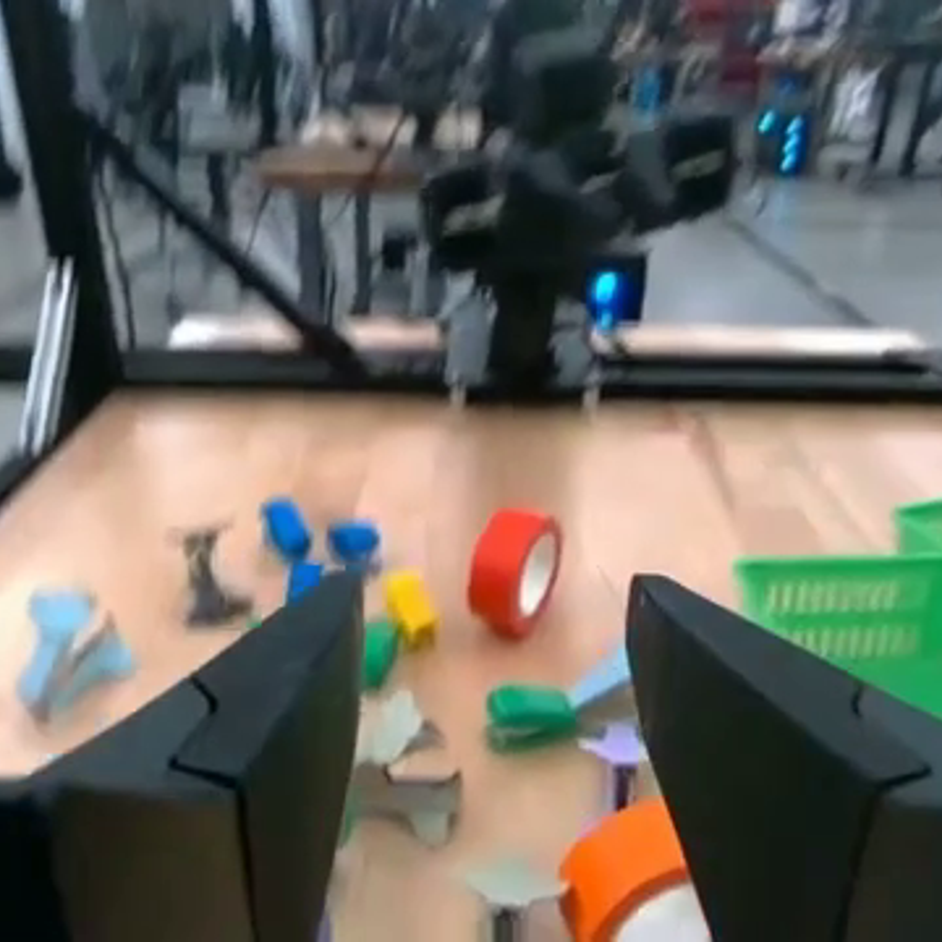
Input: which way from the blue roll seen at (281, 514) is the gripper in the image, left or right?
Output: Right.
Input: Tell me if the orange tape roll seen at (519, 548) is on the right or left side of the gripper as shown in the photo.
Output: Right.
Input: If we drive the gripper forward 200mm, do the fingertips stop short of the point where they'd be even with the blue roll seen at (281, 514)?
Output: Yep.
